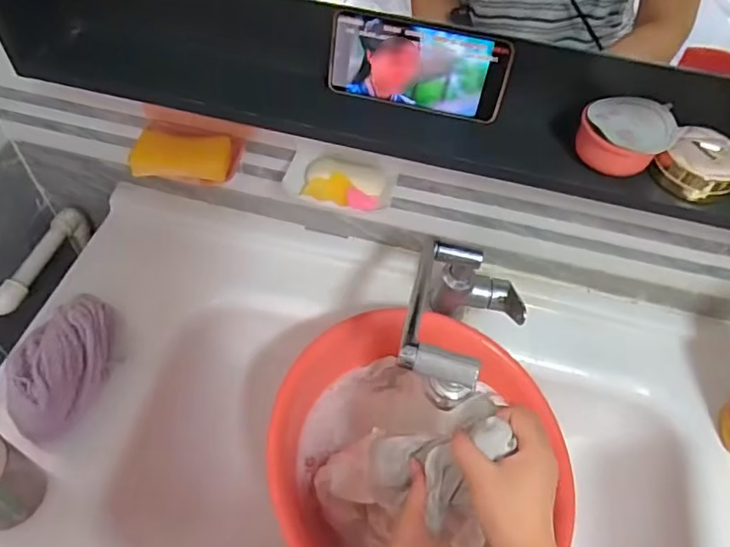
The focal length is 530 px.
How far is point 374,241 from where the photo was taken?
0.77 metres

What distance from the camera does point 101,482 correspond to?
598 millimetres

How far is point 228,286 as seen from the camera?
73.7cm

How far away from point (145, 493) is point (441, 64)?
0.58 m

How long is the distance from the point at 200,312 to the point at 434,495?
1.290 ft

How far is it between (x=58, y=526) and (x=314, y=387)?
305 millimetres

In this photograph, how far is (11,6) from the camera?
1.655ft

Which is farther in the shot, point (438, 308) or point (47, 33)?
point (438, 308)

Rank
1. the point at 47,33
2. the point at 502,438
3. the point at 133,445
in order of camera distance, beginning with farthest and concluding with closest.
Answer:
the point at 133,445, the point at 47,33, the point at 502,438

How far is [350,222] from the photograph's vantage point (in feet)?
2.49

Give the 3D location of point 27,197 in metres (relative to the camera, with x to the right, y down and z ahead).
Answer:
(-0.562, -0.127, 0.887)

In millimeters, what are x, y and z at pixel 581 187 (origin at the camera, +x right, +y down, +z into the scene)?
(209, -83, 513)

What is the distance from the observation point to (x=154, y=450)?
2.124 feet

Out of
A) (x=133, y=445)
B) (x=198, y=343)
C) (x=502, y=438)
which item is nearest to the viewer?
(x=502, y=438)

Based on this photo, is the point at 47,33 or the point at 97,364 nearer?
the point at 47,33

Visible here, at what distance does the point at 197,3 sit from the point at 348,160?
28.4 centimetres

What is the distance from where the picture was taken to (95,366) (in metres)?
0.63

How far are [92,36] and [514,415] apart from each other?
0.59 meters

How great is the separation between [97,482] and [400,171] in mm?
500

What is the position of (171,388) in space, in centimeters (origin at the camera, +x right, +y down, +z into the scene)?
(-24.6, 14.6, 67.7)

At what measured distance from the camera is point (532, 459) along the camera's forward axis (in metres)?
0.42

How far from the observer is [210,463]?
2.274 feet

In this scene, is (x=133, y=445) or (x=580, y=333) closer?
(x=133, y=445)
